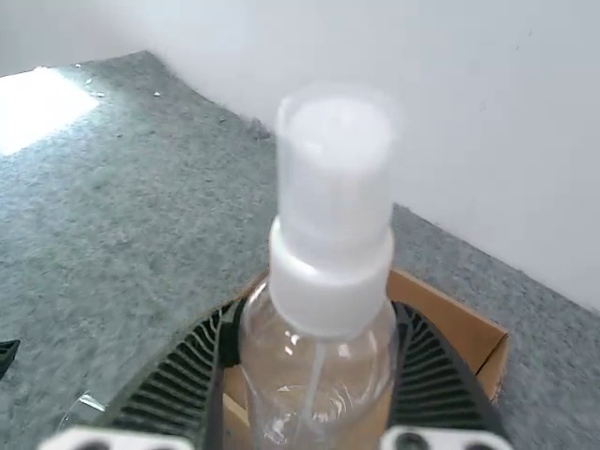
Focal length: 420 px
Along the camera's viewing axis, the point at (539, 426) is 0.290 m out.
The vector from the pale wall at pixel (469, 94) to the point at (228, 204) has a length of 0.244 m.
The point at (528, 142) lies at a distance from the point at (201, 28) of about 0.411 m.
